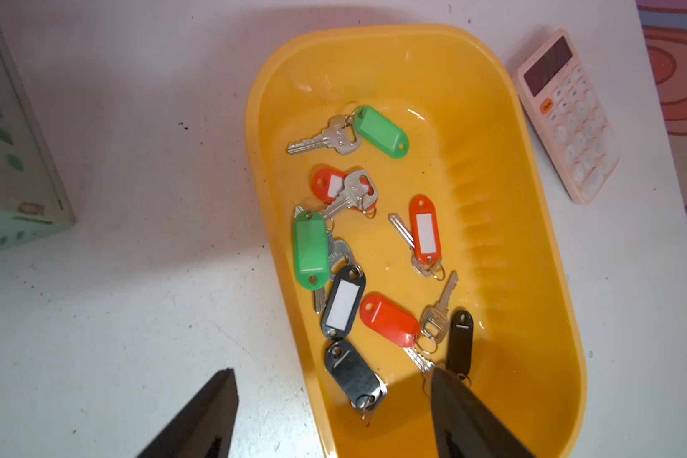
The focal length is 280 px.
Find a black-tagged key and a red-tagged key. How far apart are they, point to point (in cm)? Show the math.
Black-tagged key: pixel (351, 280), depth: about 19.7 cm
Red-tagged key: pixel (384, 317), depth: about 20.2 cm
Gap in the image plane: about 3.6 cm
Depth gap = 20.2 - 19.7 = 0.5 cm
Distance = sqrt(gap in the image plane^2 + depth gap^2) = sqrt(3.6^2 + 0.5^2) = 3.6 cm
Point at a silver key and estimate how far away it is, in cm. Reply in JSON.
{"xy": [334, 137], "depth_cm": 20.7}
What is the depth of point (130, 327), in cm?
15.8
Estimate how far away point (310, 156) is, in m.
0.201
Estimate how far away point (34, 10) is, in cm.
15.6
